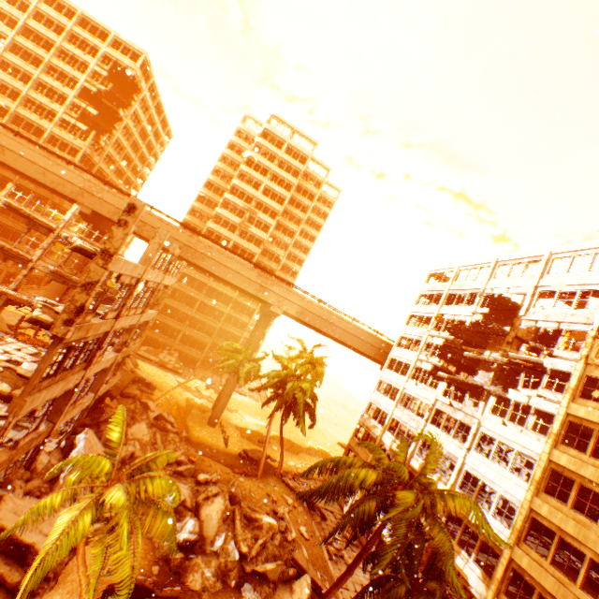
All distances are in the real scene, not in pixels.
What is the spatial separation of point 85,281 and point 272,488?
25394 millimetres

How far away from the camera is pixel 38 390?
39.0ft

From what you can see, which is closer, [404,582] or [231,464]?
[404,582]

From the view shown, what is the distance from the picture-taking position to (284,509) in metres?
23.9

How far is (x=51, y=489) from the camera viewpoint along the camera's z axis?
15523 millimetres

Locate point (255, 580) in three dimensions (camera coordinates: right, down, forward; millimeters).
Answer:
(-2551, 16140, 17188)

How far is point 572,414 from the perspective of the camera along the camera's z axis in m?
18.0

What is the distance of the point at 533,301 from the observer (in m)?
24.0

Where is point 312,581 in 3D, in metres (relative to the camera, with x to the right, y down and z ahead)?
(0.80, 17.96, 19.06)

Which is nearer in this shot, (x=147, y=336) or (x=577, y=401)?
(x=577, y=401)

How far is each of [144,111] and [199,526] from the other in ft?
230

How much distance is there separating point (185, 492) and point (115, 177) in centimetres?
5877

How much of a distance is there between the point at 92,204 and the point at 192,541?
33.1m

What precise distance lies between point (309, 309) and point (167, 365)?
25.1 meters

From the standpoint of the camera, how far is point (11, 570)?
11.5 meters

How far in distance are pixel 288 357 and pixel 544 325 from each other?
32283 mm

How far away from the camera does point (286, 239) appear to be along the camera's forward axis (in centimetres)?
6050

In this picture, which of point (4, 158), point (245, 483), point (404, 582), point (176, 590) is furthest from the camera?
point (4, 158)

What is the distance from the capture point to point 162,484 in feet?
32.1

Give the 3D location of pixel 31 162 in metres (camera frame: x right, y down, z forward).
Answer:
(-27.88, -14.26, 31.14)

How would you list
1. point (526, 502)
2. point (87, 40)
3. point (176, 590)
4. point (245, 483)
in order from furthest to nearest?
point (87, 40)
point (245, 483)
point (526, 502)
point (176, 590)

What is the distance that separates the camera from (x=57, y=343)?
37.3ft

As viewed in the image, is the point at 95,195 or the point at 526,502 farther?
the point at 95,195
